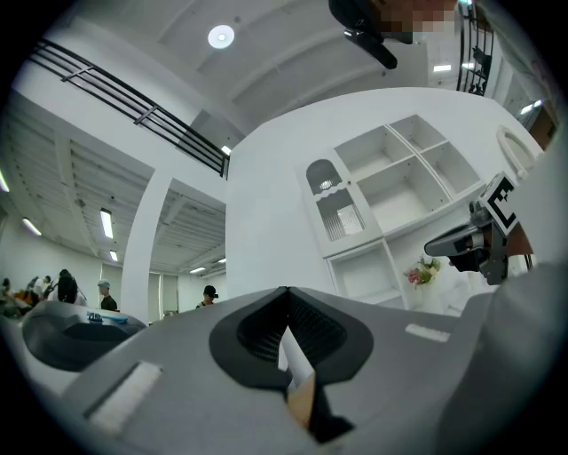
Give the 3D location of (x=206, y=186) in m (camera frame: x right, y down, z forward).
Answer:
(-1.007, -0.496, 1.509)

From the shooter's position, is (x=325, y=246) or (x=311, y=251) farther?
(x=311, y=251)

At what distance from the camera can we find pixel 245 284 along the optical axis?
1.126 metres

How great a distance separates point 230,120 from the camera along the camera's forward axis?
2.681 metres

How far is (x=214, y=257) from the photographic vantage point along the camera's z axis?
3655 millimetres

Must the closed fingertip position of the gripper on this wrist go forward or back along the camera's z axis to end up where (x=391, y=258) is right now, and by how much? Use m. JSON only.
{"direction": "forward", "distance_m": 0.356}

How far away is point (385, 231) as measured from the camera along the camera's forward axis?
2.271 ft

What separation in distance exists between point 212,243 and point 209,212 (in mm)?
1411

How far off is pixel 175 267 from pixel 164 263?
1.784 feet

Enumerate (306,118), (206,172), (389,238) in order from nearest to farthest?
(389,238)
(306,118)
(206,172)

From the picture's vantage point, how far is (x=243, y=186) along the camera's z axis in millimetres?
1595

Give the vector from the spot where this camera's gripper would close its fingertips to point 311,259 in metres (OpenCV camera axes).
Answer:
(0.166, 0.174, 0.764)

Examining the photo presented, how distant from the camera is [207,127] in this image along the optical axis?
102.86 inches

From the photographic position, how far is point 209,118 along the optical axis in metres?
2.452

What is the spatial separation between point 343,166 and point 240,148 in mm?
2020

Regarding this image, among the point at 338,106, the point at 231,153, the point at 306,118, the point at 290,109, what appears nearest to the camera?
the point at 338,106

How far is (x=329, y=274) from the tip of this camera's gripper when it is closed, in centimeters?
54.3

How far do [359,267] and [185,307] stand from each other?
21.520ft

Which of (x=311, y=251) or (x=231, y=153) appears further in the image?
(x=231, y=153)

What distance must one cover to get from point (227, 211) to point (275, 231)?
884 mm

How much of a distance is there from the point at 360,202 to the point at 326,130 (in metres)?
1.003

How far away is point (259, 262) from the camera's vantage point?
43.55 inches

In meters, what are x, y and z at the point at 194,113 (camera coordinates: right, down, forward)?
(-1.953, -2.403, 2.019)

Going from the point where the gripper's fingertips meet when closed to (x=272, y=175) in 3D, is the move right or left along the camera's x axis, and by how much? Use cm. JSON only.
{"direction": "left", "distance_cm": 15.5}

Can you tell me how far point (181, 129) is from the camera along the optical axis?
5.176 feet

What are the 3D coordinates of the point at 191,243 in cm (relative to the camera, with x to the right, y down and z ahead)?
(-238.0, 44.5, 293.4)

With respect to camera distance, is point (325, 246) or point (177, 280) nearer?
point (325, 246)
